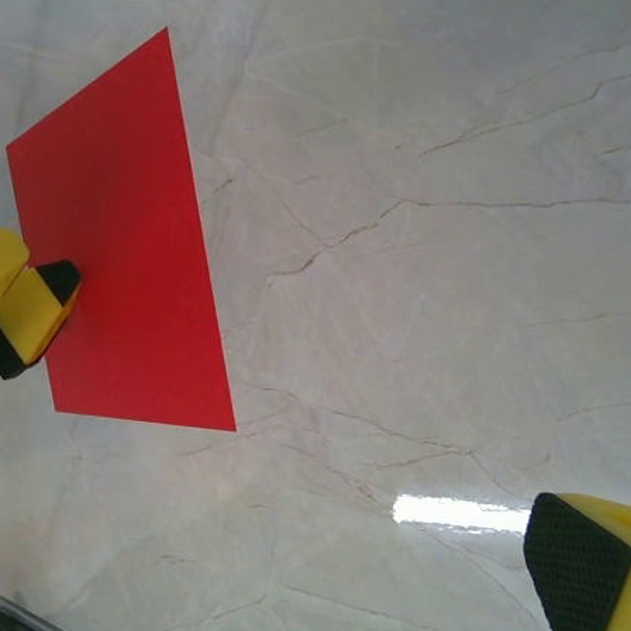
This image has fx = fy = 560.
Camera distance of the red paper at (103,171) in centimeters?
30.7 centimetres

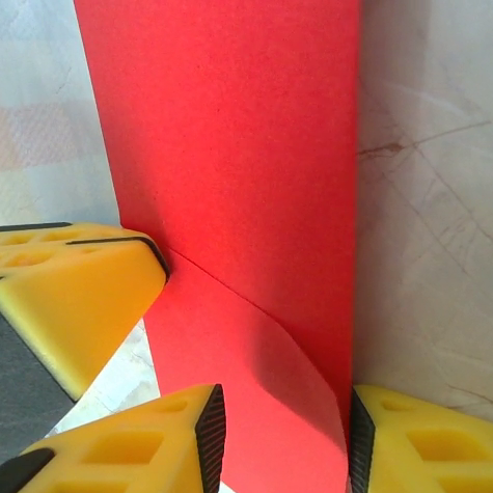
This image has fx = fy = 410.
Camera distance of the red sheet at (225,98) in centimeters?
8.3 centimetres

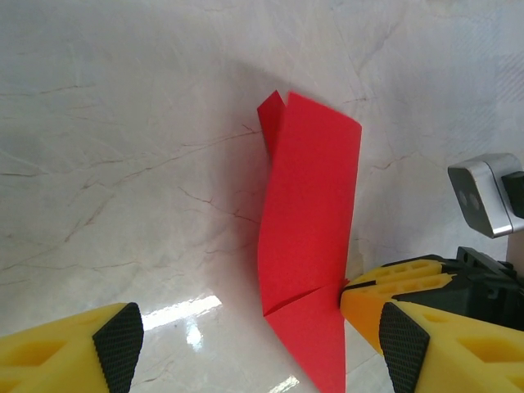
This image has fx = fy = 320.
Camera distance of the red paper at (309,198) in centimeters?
17.4 centimetres

